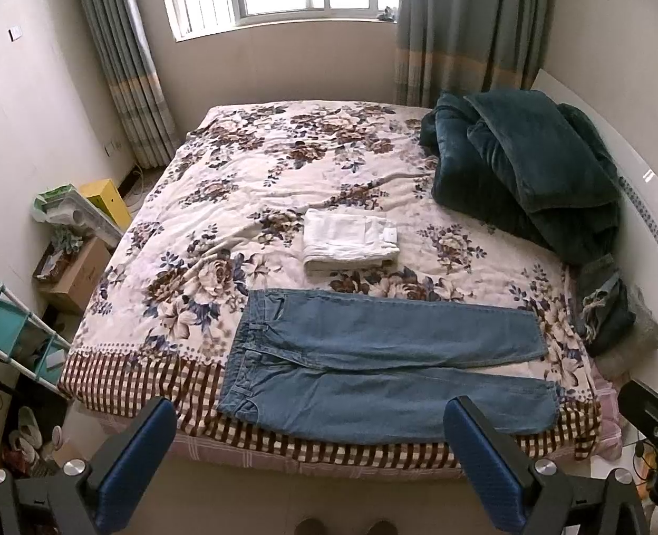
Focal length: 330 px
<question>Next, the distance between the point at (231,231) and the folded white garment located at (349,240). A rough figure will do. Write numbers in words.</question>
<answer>three hundred ninety-four millimetres</answer>
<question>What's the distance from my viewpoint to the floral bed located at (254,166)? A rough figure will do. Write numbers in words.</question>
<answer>one thousand two hundred eighty-eight millimetres</answer>
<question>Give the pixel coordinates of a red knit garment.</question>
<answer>not in the image</answer>
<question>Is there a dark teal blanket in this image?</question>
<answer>yep</answer>
